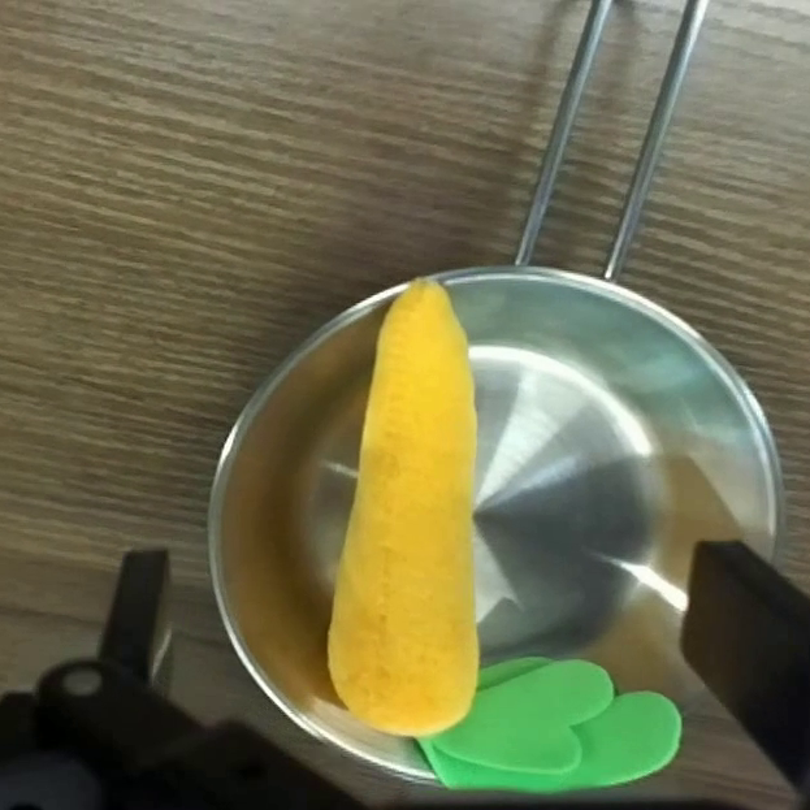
Prompt: Do you know how wide the orange-yellow carrot plushie at column 406, row 548 is? (Unit: centimetres) Format: JSON
Response: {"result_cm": 2.5}

Prompt: How far does the orange-yellow carrot plushie at column 406, row 548 extend at its longest? (Unit: centimetres) Format: JSON
Response: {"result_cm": 9.5}

Prompt: What distance is the shiny metal pan at column 607, row 364 from the camera at? (Unit: centimetres) Format: JSON
Response: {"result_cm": 23.8}

Prompt: What's the depth of the orange-yellow carrot plushie at column 406, row 548 in this frame? (Unit: centimetres) Format: JSON
Response: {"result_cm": 19.6}

Prompt: what is distance between the shiny metal pan at column 607, row 364 and the orange-yellow carrot plushie at column 406, row 548
(Unit: centimetres) Format: JSON
Response: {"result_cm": 8.2}

